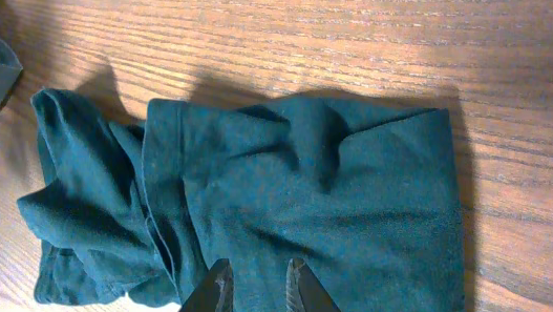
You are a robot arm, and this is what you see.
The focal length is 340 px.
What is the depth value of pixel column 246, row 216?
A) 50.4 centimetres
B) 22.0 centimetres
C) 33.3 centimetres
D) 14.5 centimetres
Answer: B) 22.0 centimetres
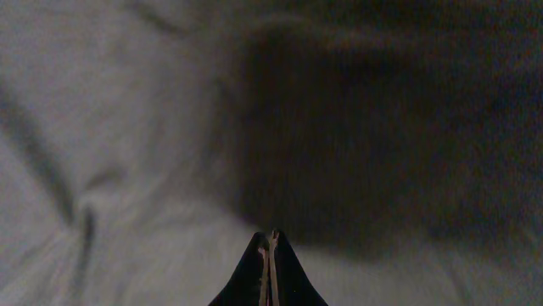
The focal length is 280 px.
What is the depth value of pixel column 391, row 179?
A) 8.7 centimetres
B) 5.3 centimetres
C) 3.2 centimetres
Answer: A) 8.7 centimetres
